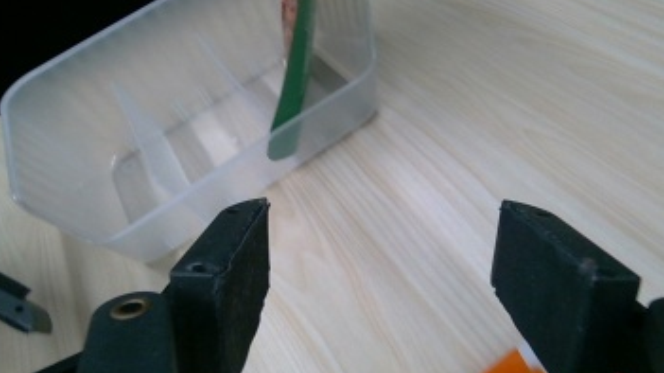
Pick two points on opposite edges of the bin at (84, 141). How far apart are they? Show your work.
Physical size ≈ 23.6 cm
Edge pixels: (24, 205), (367, 9)
Apparent size = √((367 - 24)² + (205 - 9)²) = 395 px
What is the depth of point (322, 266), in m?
0.26
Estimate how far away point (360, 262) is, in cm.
25.7
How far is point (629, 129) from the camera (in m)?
0.26
